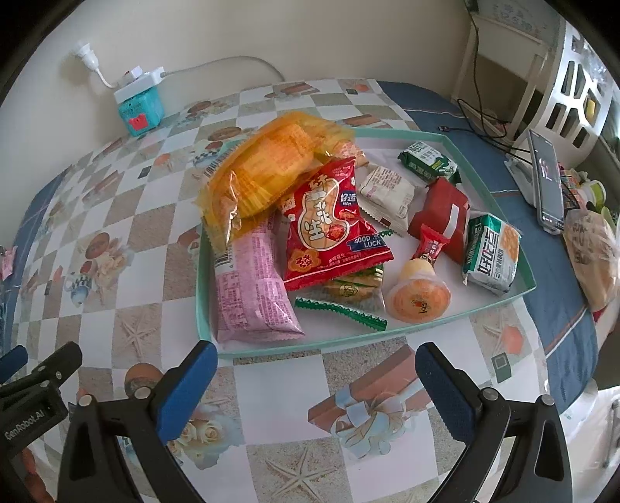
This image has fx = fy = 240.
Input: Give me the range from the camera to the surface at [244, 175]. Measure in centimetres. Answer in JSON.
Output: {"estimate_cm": 12.7}
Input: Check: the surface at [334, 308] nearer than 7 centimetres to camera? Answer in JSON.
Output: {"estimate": false}
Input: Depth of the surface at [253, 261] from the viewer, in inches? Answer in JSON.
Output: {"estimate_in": 5.8}
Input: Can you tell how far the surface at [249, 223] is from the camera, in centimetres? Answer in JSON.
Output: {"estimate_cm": 15.0}
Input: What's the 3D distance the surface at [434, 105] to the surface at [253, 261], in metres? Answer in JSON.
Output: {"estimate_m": 0.500}
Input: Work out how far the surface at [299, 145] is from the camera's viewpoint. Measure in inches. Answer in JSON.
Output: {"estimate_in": 5.4}
